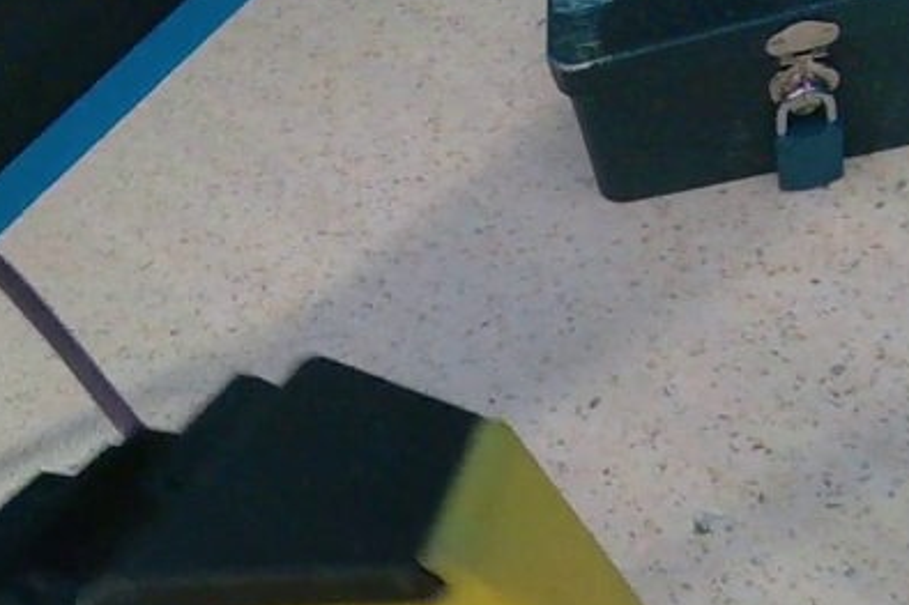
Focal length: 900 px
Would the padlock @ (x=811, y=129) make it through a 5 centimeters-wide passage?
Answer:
Yes.
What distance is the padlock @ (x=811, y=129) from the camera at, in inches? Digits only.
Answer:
13.0
